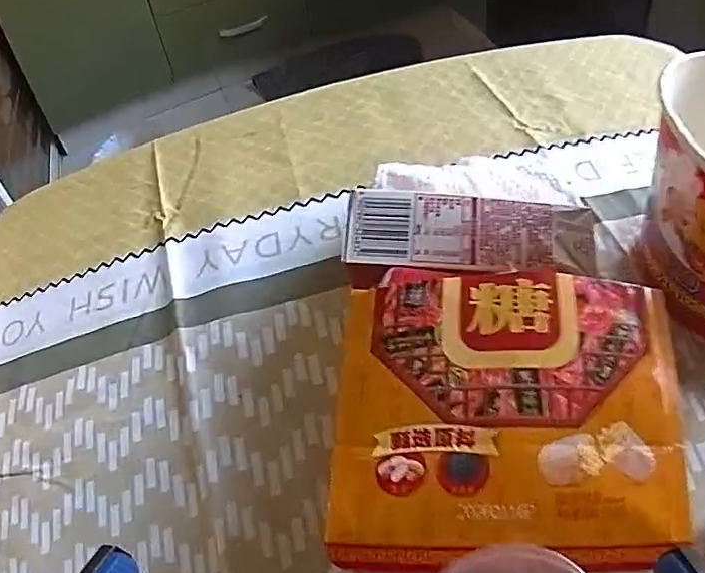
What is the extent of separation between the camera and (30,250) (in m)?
0.401

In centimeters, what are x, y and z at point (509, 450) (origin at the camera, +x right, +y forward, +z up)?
(5.1, 18.8, -5.2)

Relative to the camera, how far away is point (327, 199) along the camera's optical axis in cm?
38.2

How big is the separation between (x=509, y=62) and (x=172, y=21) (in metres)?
1.458

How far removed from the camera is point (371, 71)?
5.916ft

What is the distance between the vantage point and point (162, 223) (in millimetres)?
390

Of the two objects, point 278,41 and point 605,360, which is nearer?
point 605,360

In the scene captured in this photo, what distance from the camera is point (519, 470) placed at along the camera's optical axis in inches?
7.27

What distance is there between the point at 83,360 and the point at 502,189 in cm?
25.9

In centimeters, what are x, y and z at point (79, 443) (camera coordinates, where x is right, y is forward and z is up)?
(-14.5, 29.5, -7.8)

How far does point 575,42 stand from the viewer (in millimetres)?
478

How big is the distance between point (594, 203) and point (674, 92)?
0.101m

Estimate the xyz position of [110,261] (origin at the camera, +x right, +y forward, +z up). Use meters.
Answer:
(-0.155, 0.377, 0.020)

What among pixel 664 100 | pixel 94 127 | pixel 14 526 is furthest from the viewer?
pixel 94 127

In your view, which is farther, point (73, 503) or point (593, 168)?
point (593, 168)

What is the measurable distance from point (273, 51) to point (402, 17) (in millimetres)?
436

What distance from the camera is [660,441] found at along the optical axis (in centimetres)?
18.4

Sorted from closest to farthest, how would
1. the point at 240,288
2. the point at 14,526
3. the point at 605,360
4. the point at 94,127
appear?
the point at 605,360 → the point at 14,526 → the point at 240,288 → the point at 94,127

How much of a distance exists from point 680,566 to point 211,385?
253 mm

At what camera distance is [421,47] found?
186.5cm

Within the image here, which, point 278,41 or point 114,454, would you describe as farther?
point 278,41

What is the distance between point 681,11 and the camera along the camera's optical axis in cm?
94.1

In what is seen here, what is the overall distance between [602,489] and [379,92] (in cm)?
35.0
